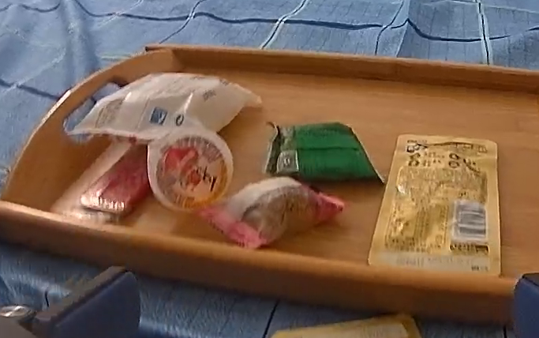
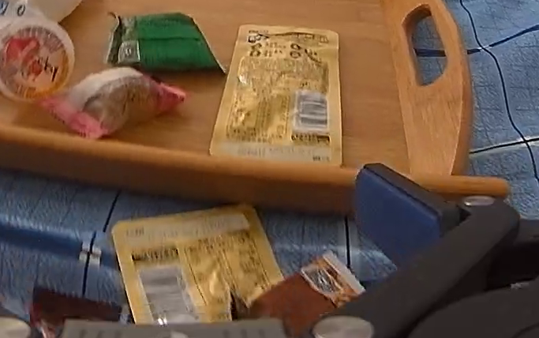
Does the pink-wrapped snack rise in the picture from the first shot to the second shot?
yes
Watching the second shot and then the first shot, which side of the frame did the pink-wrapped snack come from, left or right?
left
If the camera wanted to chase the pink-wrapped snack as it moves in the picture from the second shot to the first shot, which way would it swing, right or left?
right
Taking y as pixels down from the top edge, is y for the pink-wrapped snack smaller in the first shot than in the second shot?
no
